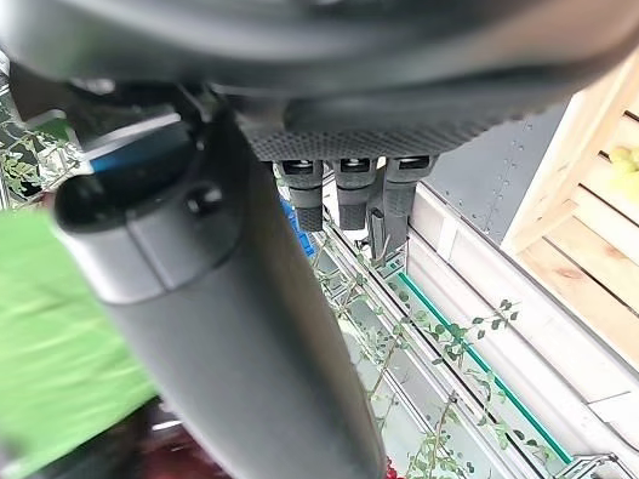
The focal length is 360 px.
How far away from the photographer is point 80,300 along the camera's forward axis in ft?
0.264

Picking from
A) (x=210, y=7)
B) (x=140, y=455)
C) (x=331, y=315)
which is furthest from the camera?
(x=140, y=455)

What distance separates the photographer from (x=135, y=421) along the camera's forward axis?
10.6 cm

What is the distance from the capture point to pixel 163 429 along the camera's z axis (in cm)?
11.1

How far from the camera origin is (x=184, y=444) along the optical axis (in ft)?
0.363

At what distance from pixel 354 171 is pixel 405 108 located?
91 millimetres

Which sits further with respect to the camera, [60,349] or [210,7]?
[60,349]

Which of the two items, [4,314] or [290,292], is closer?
[290,292]

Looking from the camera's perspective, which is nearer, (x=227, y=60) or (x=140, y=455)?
(x=227, y=60)

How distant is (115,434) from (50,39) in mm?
106

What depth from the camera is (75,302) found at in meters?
0.080

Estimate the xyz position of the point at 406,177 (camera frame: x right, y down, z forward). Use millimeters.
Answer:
(33, -24, 145)

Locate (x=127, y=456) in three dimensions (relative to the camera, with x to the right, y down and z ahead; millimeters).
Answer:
(-60, 68, 107)

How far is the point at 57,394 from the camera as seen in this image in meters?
0.085

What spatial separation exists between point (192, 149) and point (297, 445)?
49mm

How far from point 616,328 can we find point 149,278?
613mm

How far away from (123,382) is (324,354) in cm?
5.9

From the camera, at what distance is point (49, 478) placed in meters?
0.093

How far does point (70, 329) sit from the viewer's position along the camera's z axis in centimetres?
7.8

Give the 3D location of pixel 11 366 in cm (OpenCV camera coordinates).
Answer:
(-7.0, 2.9, 7.9)

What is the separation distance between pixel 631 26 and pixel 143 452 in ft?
0.485

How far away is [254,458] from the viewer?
0.191 ft

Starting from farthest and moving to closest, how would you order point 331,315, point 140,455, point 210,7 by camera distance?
point 140,455, point 331,315, point 210,7
